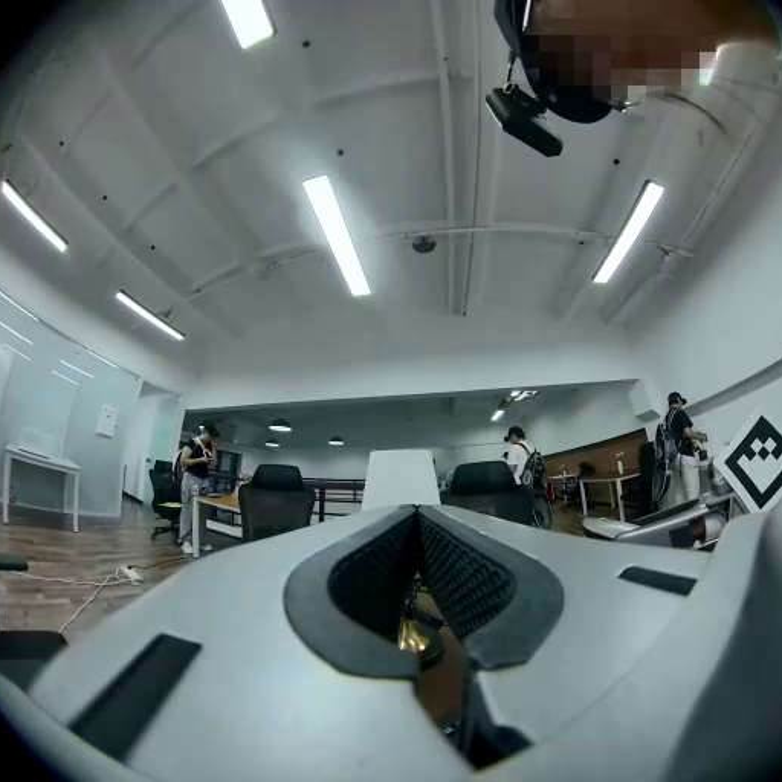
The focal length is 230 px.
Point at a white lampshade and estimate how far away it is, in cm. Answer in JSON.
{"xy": [397, 475], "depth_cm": 37.2}
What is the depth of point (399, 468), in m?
0.378
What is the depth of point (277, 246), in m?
2.449
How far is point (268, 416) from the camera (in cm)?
523.4
